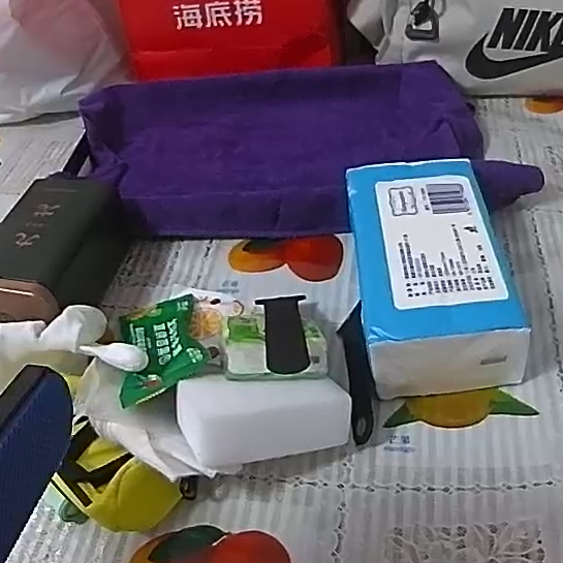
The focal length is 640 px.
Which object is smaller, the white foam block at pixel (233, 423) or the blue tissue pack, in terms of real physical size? white foam block
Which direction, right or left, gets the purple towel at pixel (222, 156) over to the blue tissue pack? right
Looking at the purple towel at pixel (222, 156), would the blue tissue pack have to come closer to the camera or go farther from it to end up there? farther
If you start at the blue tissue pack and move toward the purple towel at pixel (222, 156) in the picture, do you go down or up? up
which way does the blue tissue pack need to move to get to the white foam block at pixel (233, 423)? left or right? left
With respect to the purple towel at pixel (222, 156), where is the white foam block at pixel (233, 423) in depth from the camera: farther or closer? closer
